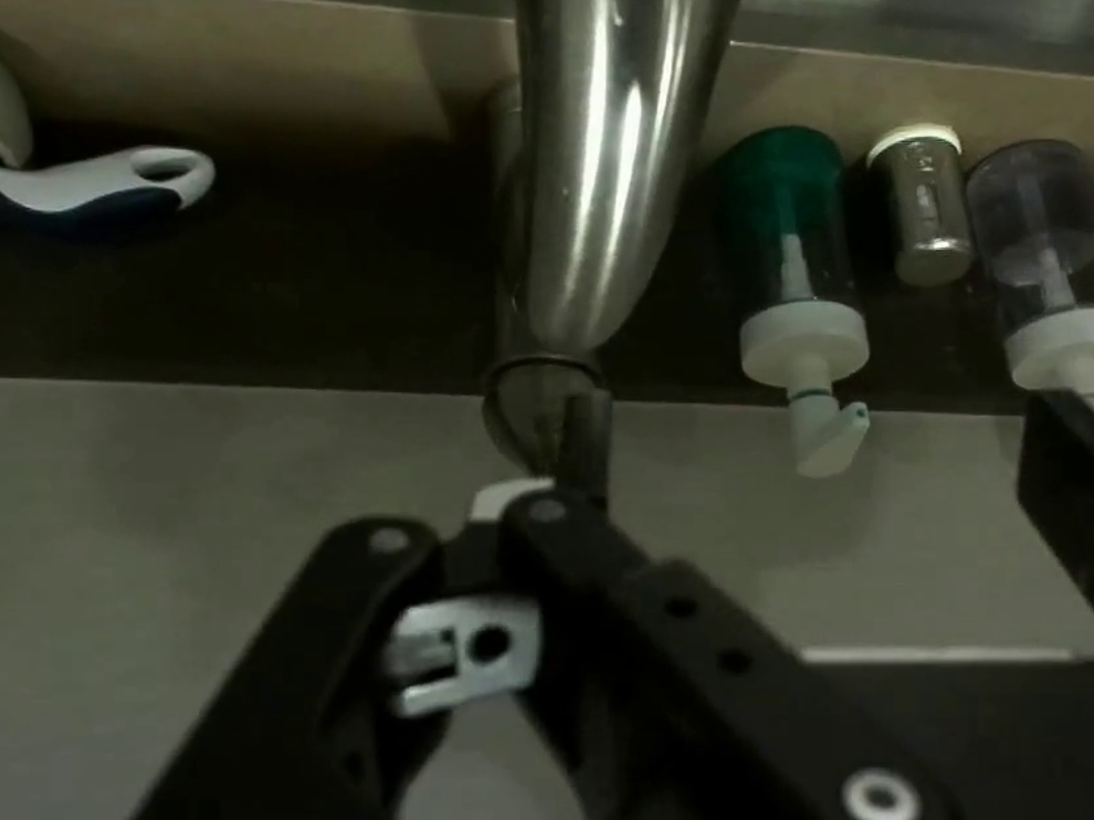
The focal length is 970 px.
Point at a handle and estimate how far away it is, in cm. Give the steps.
Pixel: (99, 196)
Edges: (68, 236), (69, 165)
Apparent span = sqrt((69 - 68)^2 + (236 - 165)^2) = 71 px
Physical span: about 3.1 cm
Distance from the camera = focal length * physical span / apparent span = 970 * 3.1 / 71 = 42.4 cm
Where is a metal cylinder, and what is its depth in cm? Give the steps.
Pixel: (912, 157)
Edges: (908, 126), (940, 285)
Apparent span = sqrt((940 - 908)^2 + (285 - 126)^2) = 162 px
Physical span: about 8.2 cm
Distance from the camera = focal length * physical span / apparent span = 970 * 8.2 / 162 = 49.1 cm
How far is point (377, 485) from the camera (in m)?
0.471
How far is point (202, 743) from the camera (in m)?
0.083
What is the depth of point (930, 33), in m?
0.456
